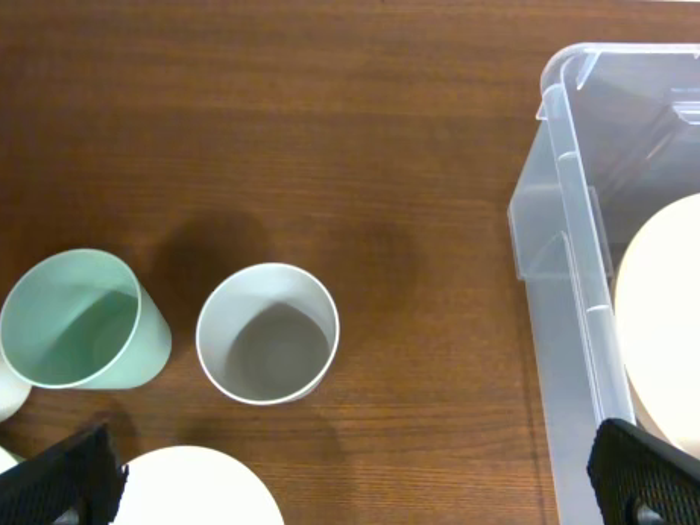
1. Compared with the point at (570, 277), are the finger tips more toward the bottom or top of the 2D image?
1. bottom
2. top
1
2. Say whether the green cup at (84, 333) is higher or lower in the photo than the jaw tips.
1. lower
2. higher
2
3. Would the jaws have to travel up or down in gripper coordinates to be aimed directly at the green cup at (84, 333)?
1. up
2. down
2
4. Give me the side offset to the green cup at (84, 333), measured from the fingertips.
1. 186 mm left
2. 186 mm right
1
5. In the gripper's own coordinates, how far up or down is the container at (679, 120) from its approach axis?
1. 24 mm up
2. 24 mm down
1
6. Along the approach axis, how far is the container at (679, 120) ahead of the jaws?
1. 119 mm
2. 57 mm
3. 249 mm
3
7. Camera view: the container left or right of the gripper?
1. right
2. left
1
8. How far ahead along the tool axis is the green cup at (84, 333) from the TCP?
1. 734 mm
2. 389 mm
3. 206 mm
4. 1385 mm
3
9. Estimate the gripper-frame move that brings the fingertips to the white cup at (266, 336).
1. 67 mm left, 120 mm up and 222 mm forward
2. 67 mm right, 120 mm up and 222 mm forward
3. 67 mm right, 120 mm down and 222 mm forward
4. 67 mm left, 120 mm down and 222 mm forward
4
